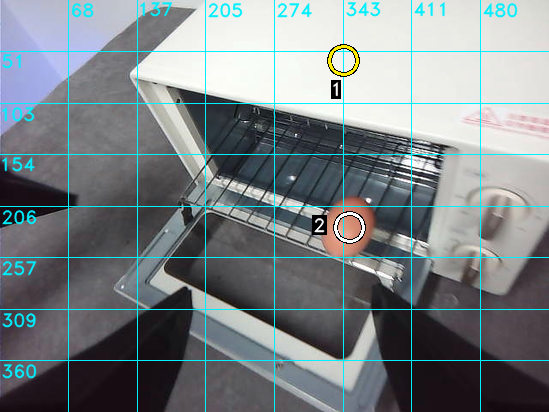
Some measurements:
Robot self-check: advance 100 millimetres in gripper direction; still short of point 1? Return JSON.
{"estimate": true}
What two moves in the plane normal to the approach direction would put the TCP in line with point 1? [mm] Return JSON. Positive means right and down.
{"right_mm": 48, "down_mm": -68}
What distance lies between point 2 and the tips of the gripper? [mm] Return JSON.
{"estimate_mm": 226}
